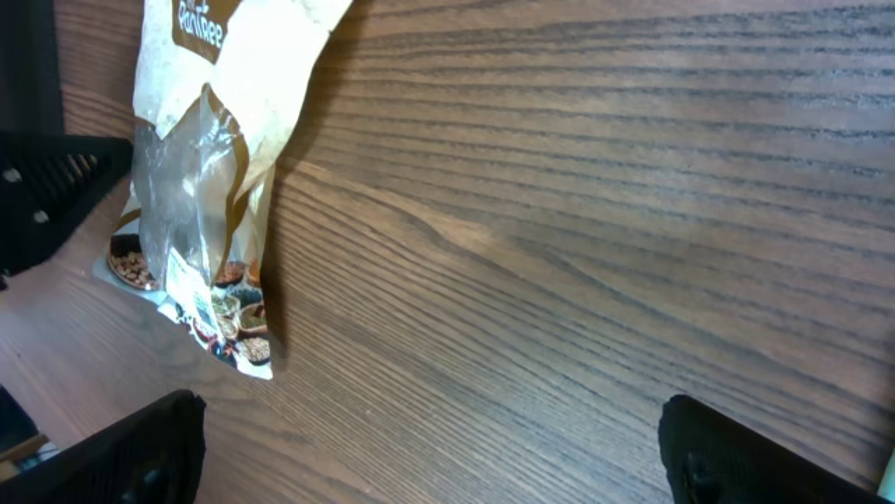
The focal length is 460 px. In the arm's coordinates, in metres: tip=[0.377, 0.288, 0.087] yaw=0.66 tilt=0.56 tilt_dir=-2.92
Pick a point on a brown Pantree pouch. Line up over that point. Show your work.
Brown Pantree pouch: pixel (228, 49)
Going straight down, the gripper lands at: (565, 299)
Offset right in the picture: about -0.138 m
Offset up in the picture: about 0.097 m
Picture right, in the arm's axes = (cos(yaw), sin(yaw)) = (cos(0.66), sin(0.66)) = (0.790, 0.613)
Picture up, in the arm's axes = (-sin(yaw), cos(yaw)) = (-0.613, 0.790)
Move = offset right * picture right + offset up * picture up = -0.138 * (0.790, 0.613) + 0.097 * (-0.613, 0.790) = (-0.168, -0.008) m
Goal = tip + move = (0.377, 0.288) + (-0.168, -0.008) = (0.209, 0.280) m
Length of the move = sqrt((-0.168)^2 + (-0.008)^2) = 0.168 m
Lined up before the move (within 0.02 m)? 0.168 >= 0.02, so no
